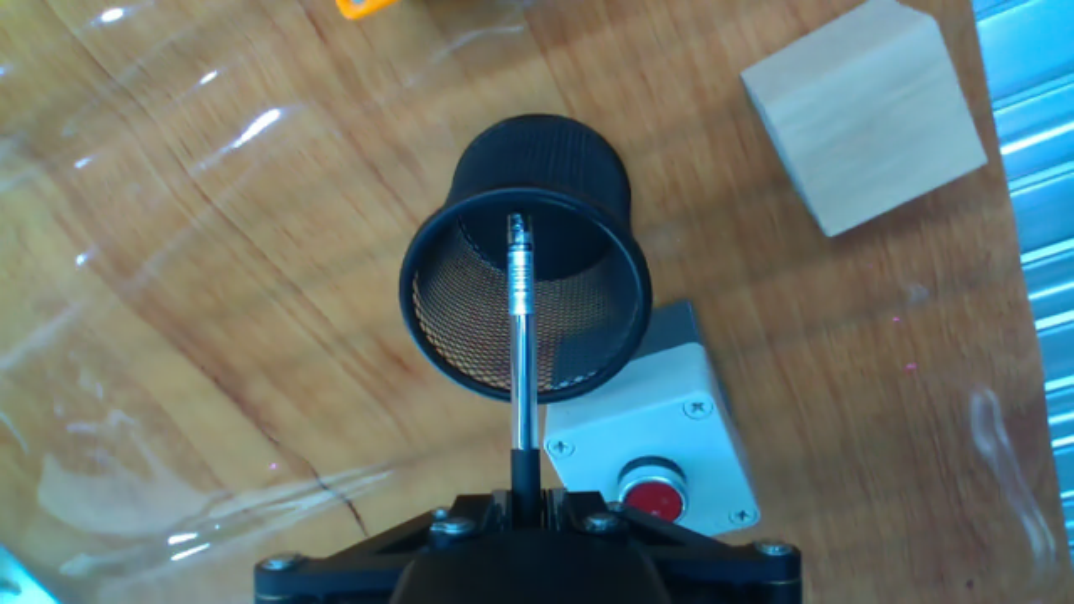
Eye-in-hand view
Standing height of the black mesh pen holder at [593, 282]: 9.6 cm.
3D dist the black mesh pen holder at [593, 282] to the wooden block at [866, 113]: 13.3 cm.
